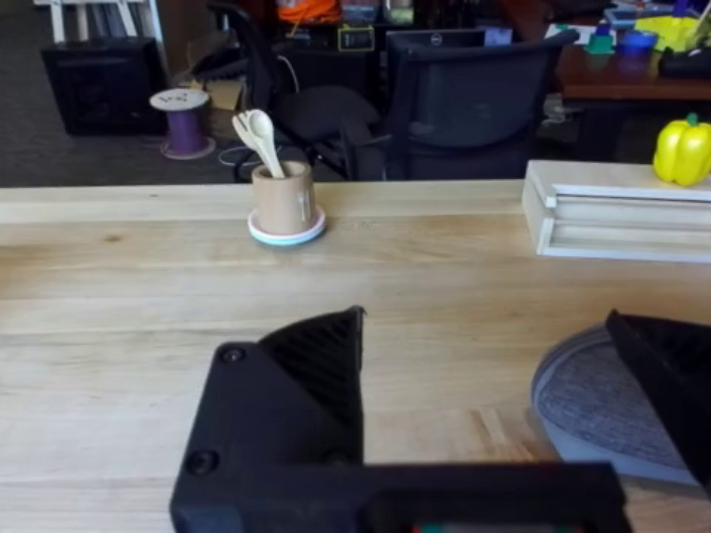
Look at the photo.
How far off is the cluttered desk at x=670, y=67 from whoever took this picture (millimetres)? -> The cluttered desk at x=670, y=67 sits about 1314 millimetres away.
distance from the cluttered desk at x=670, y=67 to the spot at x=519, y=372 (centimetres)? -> The distance is about 127.3 centimetres.
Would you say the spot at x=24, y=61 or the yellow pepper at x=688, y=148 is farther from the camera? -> The spot at x=24, y=61 is the farther one.
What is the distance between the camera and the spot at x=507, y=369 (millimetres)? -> The spot at x=507, y=369 sits about 385 millimetres away.
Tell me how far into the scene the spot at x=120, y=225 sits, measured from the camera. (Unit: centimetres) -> Estimated at 55.1 centimetres.
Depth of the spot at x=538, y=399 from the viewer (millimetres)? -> Looks like 322 millimetres.
